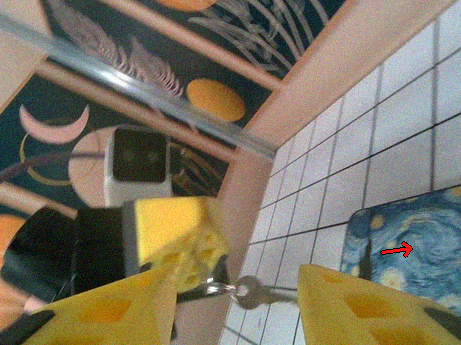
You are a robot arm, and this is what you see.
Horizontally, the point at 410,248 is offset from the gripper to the right.
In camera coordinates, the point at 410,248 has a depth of 20 centimetres.
